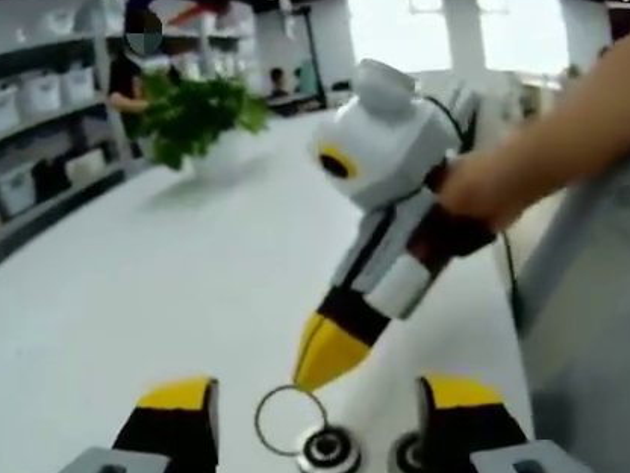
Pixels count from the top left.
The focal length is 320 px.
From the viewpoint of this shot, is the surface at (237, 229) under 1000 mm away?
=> Yes.
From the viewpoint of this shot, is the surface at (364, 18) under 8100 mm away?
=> Yes.
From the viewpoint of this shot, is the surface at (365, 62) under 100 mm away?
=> No.
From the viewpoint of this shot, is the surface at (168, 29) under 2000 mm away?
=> No.
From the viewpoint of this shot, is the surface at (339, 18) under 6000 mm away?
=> Yes.
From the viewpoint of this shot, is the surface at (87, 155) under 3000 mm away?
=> Yes.
